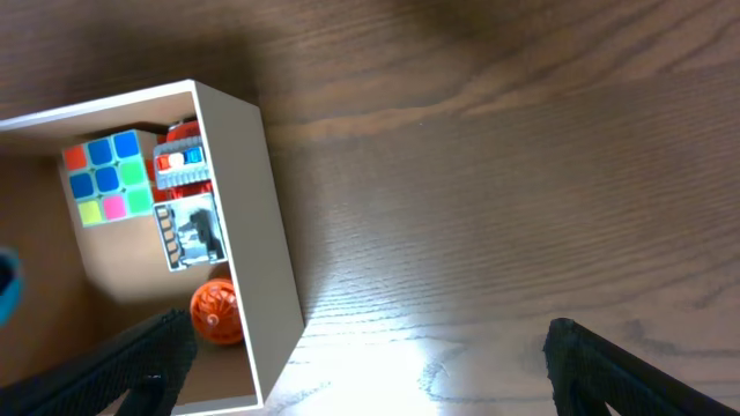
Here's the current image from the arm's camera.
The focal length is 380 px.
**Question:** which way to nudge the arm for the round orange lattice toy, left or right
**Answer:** left

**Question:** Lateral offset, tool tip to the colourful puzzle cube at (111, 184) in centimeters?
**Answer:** 17.3 cm left

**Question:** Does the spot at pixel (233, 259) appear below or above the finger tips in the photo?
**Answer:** above

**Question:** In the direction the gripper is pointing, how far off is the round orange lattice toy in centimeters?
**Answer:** roughly 14.9 cm

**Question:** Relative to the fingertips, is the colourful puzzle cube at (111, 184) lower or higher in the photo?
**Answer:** higher

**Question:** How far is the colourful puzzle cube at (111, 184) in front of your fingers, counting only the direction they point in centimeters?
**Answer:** roughly 16.2 cm

